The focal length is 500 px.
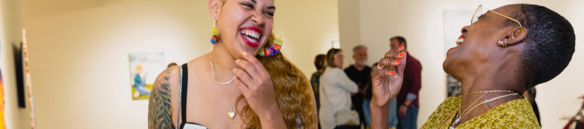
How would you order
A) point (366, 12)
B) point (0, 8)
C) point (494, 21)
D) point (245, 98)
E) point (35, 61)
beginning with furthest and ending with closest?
point (35, 61)
point (366, 12)
point (0, 8)
point (245, 98)
point (494, 21)

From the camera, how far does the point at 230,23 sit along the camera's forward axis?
5.40ft

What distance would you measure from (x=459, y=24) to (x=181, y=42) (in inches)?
203

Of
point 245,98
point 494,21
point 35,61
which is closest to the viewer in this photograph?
point 494,21

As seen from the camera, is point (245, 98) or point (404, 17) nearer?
point (245, 98)

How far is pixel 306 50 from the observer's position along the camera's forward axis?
10662 millimetres

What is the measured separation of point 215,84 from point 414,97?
437 centimetres

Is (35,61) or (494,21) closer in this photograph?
(494,21)

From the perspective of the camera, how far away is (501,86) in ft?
4.58

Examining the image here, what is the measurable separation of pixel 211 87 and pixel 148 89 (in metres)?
7.96

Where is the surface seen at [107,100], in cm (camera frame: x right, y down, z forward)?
(-339, 66, 906)

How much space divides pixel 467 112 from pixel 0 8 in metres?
2.96

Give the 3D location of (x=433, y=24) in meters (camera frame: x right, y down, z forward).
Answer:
(1.83, -0.52, 6.53)

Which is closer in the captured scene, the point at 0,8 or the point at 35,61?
the point at 0,8

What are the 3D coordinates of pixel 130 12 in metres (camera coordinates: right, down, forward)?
(-2.98, -0.95, 9.04)

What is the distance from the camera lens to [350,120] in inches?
217

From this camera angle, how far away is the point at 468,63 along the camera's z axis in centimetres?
145

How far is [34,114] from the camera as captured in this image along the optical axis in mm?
5762

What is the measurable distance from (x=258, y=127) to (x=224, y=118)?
0.12 m

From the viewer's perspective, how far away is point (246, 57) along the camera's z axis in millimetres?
1510

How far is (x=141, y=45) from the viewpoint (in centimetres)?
917

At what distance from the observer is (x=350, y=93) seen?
5.58 m

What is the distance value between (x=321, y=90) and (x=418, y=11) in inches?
69.1
